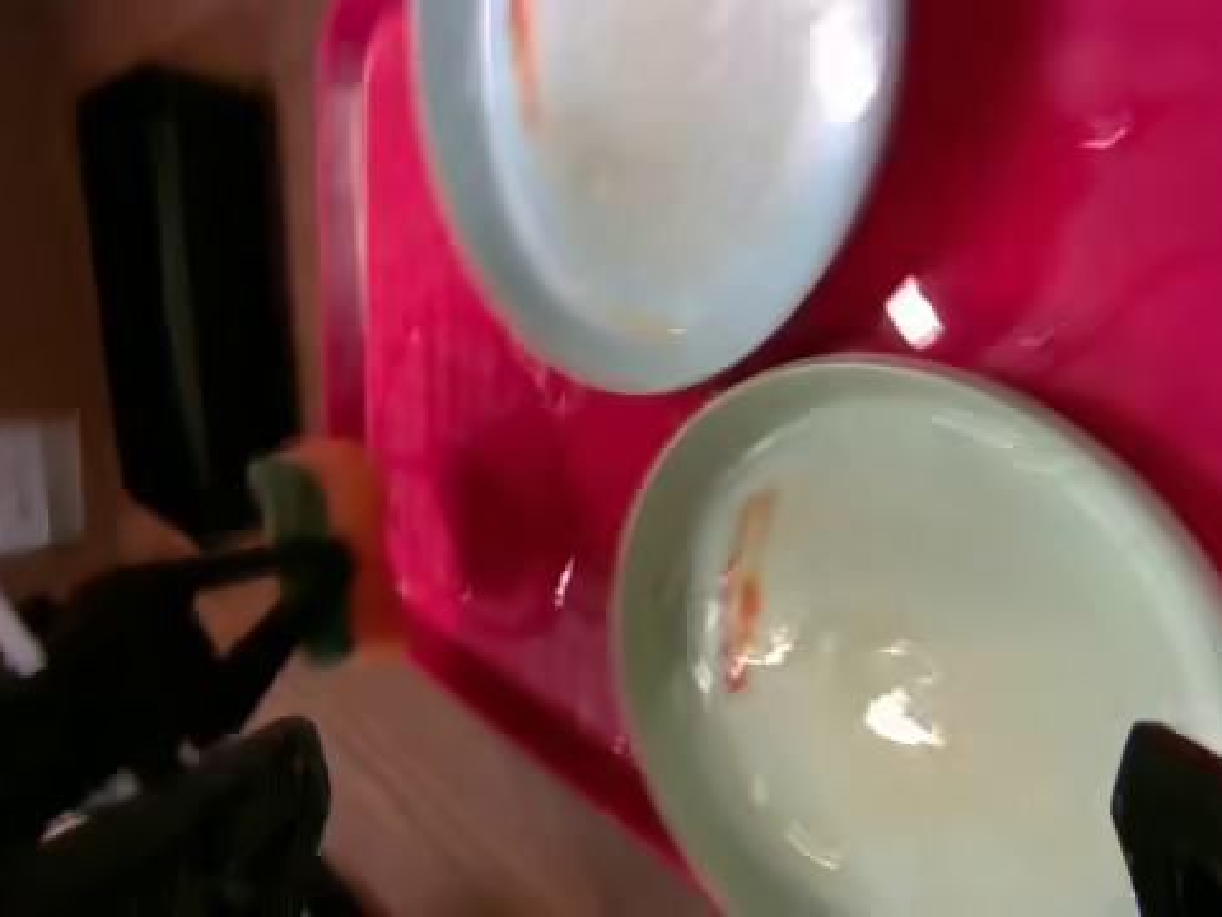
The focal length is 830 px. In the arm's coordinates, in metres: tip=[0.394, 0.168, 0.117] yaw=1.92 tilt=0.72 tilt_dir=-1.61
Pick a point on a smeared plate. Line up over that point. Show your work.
Smeared plate: at (877, 729)
Where the gripper would land: (1064, 536)
Offset right in the image ~ -0.048 m
Offset up in the image ~ -0.067 m
Image right, in the arm's axes = (cos(yaw), sin(yaw)) = (cos(1.92), sin(1.92)) = (-0.342, 0.940)
Image up, in the arm's axes = (-sin(yaw), cos(yaw)) = (-0.940, -0.342)
Move = offset right * image right + offset up * image up = -0.048 * (-0.342, 0.940) + (-0.067) * (-0.940, -0.342) = (0.079, -0.022) m
New position = tip + move = (0.394, 0.168) + (0.079, -0.022) = (0.473, 0.146) m
Distance to move = sqrt(0.079**2 + (-0.022)**2) = 0.082 m
Lined up to begin with (within 0.02 m)? 0.082 >= 0.02, so no
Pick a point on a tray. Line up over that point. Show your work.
Tray: at (1200, 230)
Where the gripper would land: (1064, 536)
Offset right in the image ~ 0.021 m
Offset up in the image ~ 0.067 m
Image right, in the arm's axes = (cos(yaw), sin(yaw)) = (cos(1.92), sin(1.92)) = (-0.342, 0.940)
Image up, in the arm's axes = (-sin(yaw), cos(yaw)) = (-0.940, -0.342)
Move = offset right * image right + offset up * image up = 0.021 * (-0.342, 0.940) + 0.067 * (-0.940, -0.342) = (-0.070, -0.003) m
New position = tip + move = (0.394, 0.168) + (-0.070, -0.003) = (0.324, 0.165) m
Distance to move = sqrt((-0.070)**2 + (-0.003)**2) = 0.070 m
Lined up to begin with (within 0.02 m)? 0.070 >= 0.02, so no
